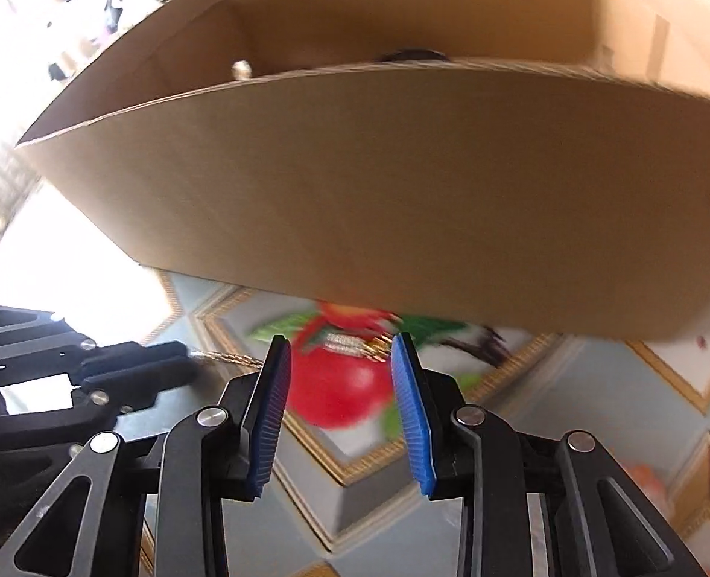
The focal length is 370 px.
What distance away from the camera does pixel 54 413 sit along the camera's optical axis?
0.374ft

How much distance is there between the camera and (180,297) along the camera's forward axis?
21.1 cm

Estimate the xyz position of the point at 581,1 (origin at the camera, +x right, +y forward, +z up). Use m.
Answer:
(0.155, 0.157, 0.187)

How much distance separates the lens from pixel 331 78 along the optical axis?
66mm

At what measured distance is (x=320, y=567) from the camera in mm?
123

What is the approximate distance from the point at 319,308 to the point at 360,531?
10.7cm

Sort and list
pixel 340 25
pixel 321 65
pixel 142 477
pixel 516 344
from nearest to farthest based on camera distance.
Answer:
1. pixel 142 477
2. pixel 516 344
3. pixel 340 25
4. pixel 321 65

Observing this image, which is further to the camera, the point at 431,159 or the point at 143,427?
the point at 143,427

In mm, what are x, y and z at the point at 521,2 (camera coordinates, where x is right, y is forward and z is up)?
(116, 178, 191)

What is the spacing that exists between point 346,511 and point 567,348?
0.12 m

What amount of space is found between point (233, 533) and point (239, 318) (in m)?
0.11

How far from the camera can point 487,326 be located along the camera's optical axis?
154 millimetres

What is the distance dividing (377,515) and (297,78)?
0.497 ft

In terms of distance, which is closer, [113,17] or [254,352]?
[254,352]

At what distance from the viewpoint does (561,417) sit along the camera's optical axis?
129 mm

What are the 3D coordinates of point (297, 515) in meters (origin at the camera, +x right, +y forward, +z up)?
(-0.024, 0.137, -0.098)

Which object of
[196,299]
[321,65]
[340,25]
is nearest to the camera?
[196,299]

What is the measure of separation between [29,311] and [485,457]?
24.1 cm

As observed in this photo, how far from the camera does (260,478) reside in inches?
2.82

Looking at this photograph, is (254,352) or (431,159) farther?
(254,352)

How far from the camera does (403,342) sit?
0.380ft

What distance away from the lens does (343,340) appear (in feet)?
0.56

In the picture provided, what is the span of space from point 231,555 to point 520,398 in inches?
5.75
